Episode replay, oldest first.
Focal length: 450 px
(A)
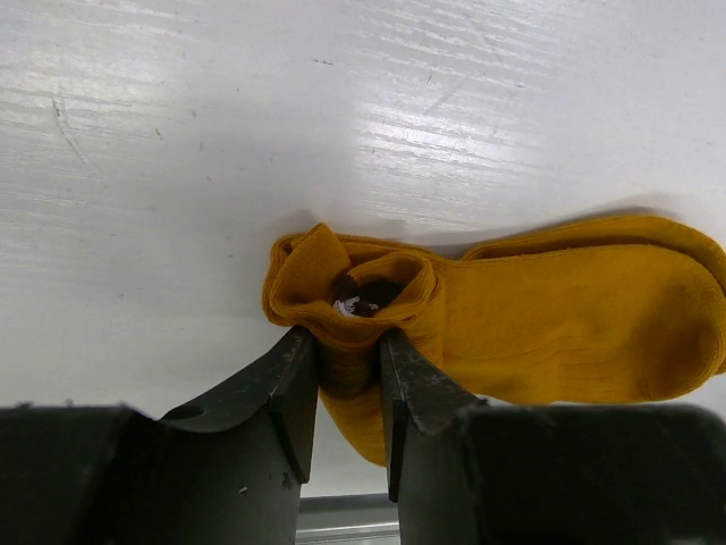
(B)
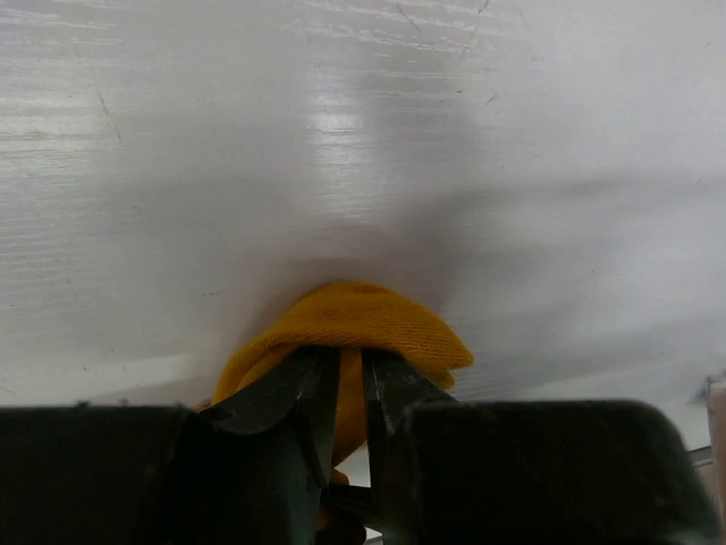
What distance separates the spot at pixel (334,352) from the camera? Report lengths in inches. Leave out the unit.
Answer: 4.9
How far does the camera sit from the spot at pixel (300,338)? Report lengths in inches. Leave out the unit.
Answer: 4.6
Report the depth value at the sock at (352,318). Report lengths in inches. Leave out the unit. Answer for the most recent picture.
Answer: 4.9
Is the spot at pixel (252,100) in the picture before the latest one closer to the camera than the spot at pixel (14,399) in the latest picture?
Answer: Yep
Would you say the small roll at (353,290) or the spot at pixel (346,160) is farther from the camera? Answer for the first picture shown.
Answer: small roll at (353,290)
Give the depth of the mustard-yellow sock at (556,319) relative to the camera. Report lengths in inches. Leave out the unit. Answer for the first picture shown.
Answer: 6.6
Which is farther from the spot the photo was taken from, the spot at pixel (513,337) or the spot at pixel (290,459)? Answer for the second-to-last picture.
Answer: spot at pixel (513,337)
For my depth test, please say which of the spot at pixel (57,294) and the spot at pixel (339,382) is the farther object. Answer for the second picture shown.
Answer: spot at pixel (339,382)
